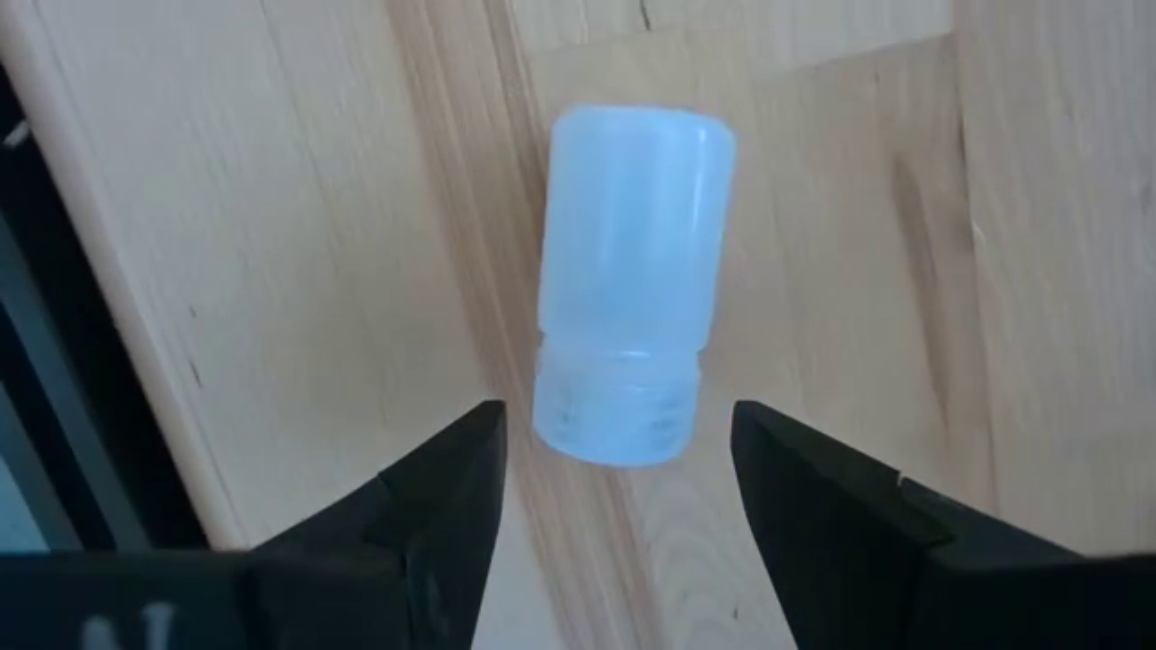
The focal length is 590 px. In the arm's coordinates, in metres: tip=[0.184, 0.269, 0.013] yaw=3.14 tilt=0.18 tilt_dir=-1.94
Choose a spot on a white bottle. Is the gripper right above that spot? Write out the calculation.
White bottle: at (622, 280)
Where the gripper would land: (631, 422)
Offset right in the image ≈ -0.002 m
Offset up in the image ≈ 0.027 m
Image right, in the arm's axes = (cos(yaw), sin(yaw)) = (cos(3.14), sin(3.14)) = (-1.000, 0.002)
Image up, in the arm's axes = (-sin(yaw), cos(yaw)) = (-0.002, -1.000)
Move = offset right × image right + offset up × image up = -0.002 × (-1.000, 0.002) + 0.027 × (-0.002, -1.000) = (0.002, -0.027) m
Target = tip + move = (0.184, 0.269) + (0.002, -0.027) = (0.186, 0.242) m
Length of the move = √(0.002² + (-0.027)²) = 0.027 m
Lined up (within 0.02 m)? 0.027 ≥ 0.02, so no
